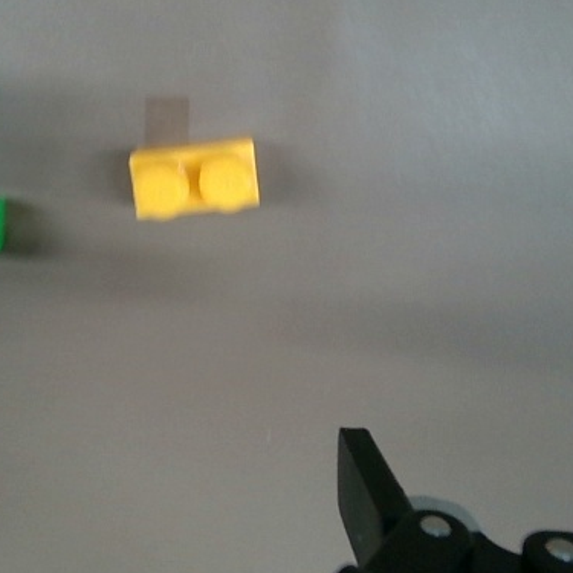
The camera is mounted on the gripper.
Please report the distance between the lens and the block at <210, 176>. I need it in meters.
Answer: The camera is 0.301 meters from the block at <210, 176>.
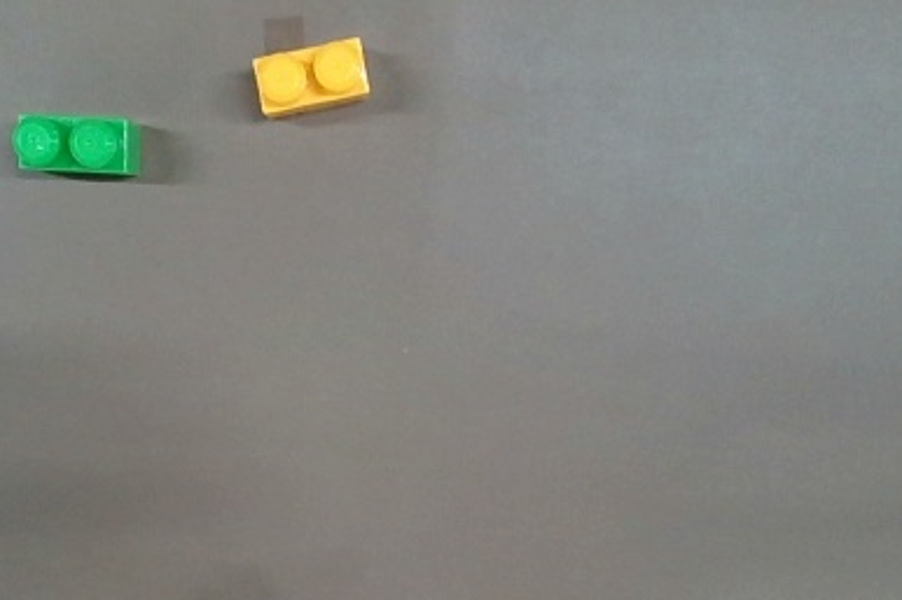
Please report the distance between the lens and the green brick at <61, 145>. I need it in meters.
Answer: The camera is 0.523 meters from the green brick at <61, 145>.
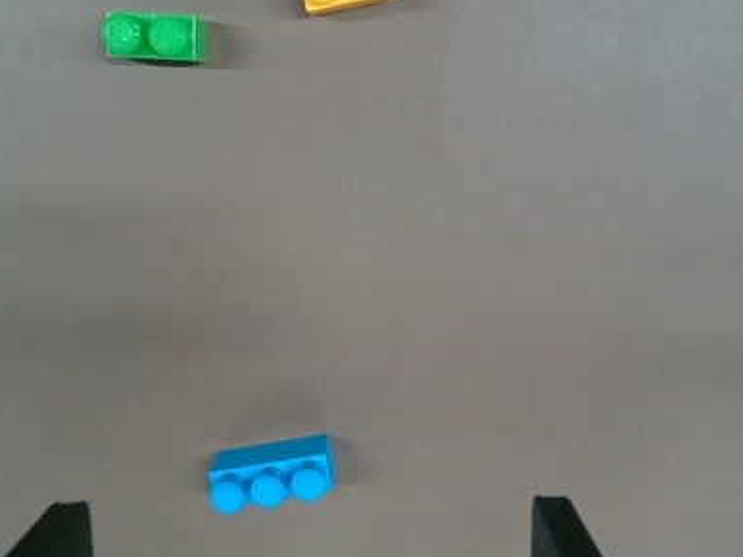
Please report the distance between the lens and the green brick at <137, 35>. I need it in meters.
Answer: The camera is 0.513 meters from the green brick at <137, 35>.
